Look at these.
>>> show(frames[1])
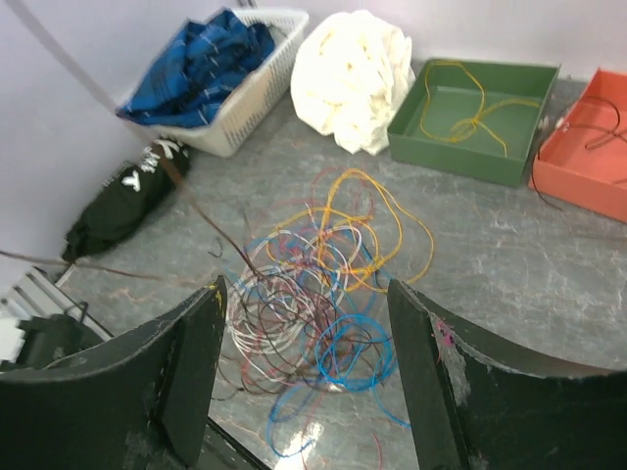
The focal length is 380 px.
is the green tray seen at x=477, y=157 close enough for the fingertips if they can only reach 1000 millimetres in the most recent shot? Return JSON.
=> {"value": true}
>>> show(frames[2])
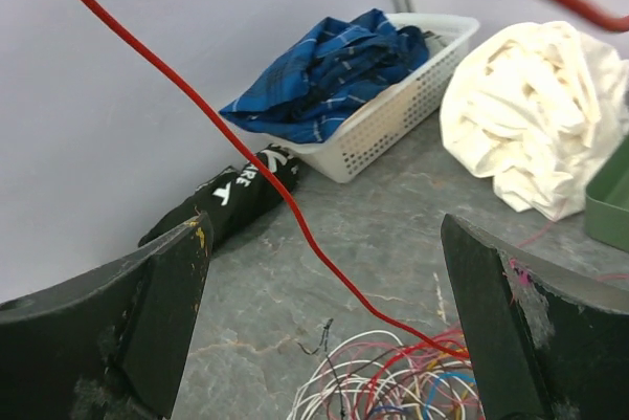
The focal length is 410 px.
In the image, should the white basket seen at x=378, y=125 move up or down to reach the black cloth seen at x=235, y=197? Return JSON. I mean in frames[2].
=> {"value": "down"}
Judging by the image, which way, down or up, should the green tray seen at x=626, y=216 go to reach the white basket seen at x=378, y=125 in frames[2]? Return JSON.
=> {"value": "up"}
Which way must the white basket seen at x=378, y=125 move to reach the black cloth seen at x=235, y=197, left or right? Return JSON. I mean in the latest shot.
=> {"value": "left"}
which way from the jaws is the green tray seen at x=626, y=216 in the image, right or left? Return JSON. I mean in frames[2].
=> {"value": "right"}
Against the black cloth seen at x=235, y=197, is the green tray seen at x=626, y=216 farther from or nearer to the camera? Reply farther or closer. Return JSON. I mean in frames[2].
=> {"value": "closer"}
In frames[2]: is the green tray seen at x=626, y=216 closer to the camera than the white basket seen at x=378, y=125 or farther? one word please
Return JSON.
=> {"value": "closer"}
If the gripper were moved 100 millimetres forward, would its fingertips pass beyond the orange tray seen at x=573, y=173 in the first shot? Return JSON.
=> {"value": false}
